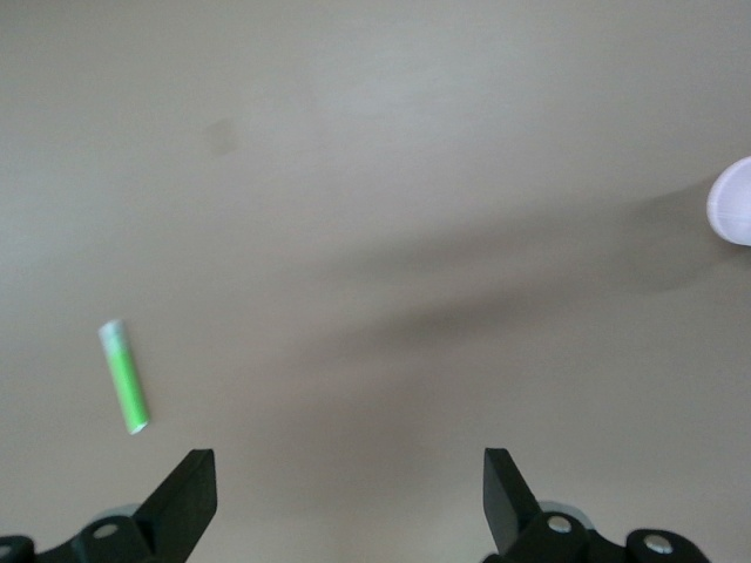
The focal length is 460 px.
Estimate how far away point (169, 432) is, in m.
0.54
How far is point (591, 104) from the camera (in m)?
0.40
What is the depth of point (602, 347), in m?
0.46
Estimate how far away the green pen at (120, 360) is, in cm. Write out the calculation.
True span ~ 13.5 cm
Opposite edges: (109, 322), (141, 430)
Span in the image = sqrt((141 - 109)**2 + (430 - 322)**2) = 113 px
Distance from the camera = focal length * true span / span in the image = 460 * 13.5 / 113 = 55.0 cm
